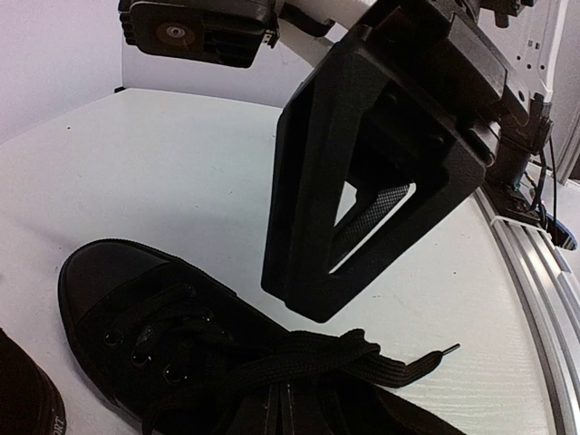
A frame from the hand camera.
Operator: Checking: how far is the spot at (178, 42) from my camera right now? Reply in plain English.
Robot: The spot at (178, 42) lies at roughly 0.101 m from the camera.
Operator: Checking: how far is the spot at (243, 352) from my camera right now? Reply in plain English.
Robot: The spot at (243, 352) lies at roughly 0.111 m from the camera.
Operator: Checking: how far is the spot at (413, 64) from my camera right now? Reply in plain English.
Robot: The spot at (413, 64) lies at roughly 0.078 m from the camera.
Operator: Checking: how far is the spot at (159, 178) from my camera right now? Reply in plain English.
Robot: The spot at (159, 178) lies at roughly 0.308 m from the camera.
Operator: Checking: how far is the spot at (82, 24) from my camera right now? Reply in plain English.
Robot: The spot at (82, 24) lies at roughly 0.462 m from the camera.
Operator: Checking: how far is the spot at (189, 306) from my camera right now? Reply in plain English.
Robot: The spot at (189, 306) lies at roughly 0.133 m from the camera.
